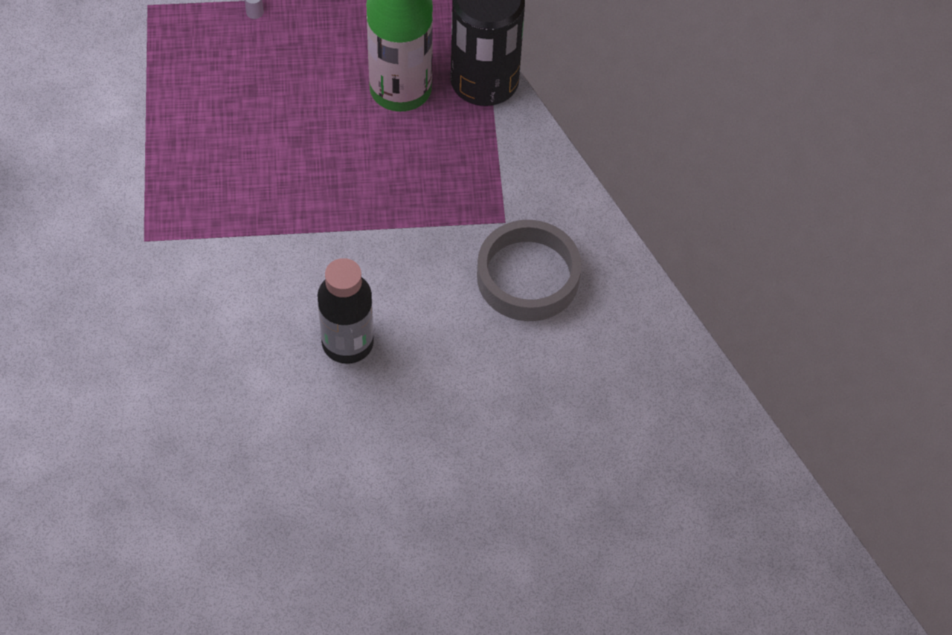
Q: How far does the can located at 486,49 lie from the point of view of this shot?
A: Around 1.66m
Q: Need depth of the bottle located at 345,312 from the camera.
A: Around 1.52m
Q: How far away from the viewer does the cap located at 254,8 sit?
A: Around 1.77m
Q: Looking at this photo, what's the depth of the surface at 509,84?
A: Around 1.72m
